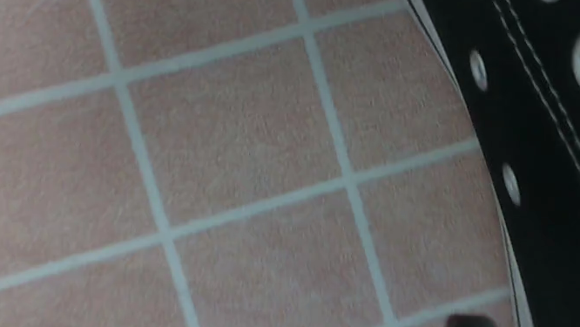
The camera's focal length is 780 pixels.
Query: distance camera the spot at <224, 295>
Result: ~7.7 in
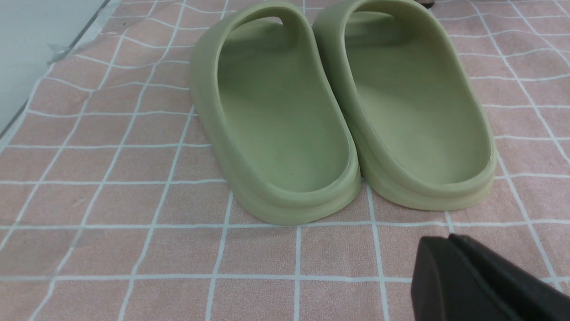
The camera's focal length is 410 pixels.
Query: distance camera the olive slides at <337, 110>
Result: ~11.5 in
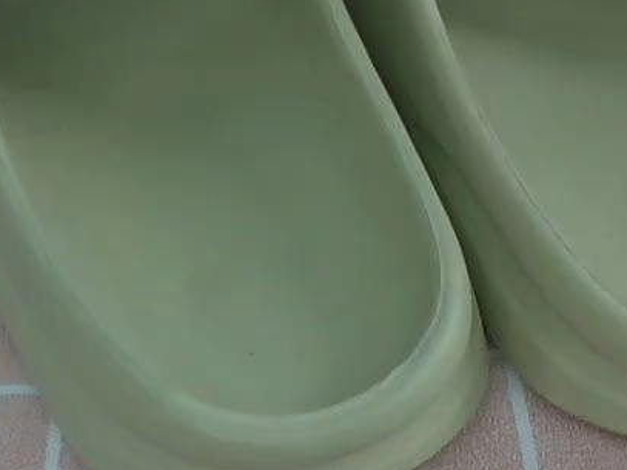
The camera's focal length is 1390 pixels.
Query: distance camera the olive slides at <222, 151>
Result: ~12.7 in
